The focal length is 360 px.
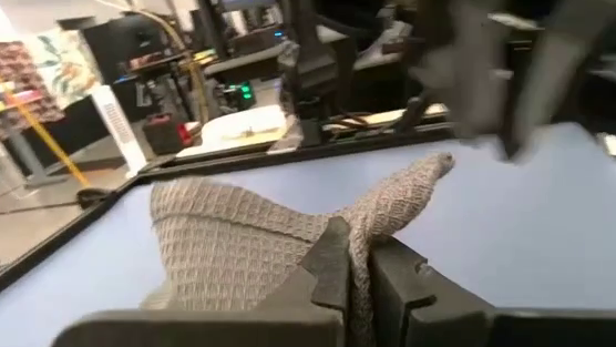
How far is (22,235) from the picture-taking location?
321.9 cm

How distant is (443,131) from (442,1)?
1.362 feet

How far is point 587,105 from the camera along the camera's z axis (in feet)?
0.564

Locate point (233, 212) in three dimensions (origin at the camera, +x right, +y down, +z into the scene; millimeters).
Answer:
(-26, 13, 124)

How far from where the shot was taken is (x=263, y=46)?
3.405 ft

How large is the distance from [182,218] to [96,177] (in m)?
4.646

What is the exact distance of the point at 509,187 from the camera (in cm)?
36.6

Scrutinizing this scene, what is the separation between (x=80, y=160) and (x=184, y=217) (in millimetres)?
5294

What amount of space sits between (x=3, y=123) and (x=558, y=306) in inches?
232.25

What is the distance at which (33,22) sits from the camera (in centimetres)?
444.5

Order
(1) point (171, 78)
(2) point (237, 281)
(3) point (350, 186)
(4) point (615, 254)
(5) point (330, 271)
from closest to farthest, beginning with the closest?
(5) point (330, 271)
(2) point (237, 281)
(4) point (615, 254)
(3) point (350, 186)
(1) point (171, 78)

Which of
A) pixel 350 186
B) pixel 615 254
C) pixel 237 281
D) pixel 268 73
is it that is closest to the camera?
pixel 237 281

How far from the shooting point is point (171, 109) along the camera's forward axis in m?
4.450

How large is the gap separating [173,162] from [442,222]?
0.595m

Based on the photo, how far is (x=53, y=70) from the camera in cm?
442.8

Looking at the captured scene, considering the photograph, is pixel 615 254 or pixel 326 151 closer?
pixel 615 254

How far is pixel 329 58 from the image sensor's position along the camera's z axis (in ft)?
1.750

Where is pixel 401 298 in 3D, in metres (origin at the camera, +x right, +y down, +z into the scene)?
(0.016, 0.022, 0.062)

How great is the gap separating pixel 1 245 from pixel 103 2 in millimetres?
3096

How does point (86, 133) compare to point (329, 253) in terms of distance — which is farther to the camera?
point (86, 133)

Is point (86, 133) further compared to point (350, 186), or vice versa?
point (86, 133)

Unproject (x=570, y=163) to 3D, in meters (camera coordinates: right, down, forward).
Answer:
(0.284, -0.011, 0.374)

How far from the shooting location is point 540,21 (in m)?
0.140
